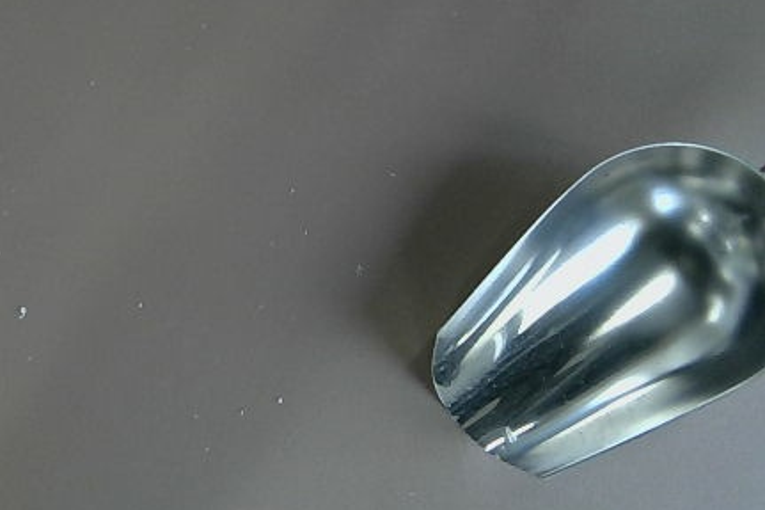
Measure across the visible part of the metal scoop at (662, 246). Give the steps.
Physical span ≈ 9.7 cm
Edges: (617, 156), (733, 388)
Span in pixels = √((733 − 617)² + (388 − 156)²) = 259 px
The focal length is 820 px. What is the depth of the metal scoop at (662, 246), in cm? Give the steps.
Depth = focal length × physical span ÷ span in pixels = 820 × 9.7 ÷ 259 = 30.7 cm
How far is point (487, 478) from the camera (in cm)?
33.4
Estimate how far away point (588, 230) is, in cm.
32.4
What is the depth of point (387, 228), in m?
0.349
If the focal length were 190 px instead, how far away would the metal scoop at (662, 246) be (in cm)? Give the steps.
Depth = focal length × physical span ÷ span in pixels = 190 × 9.7 ÷ 259 = 7.1 cm
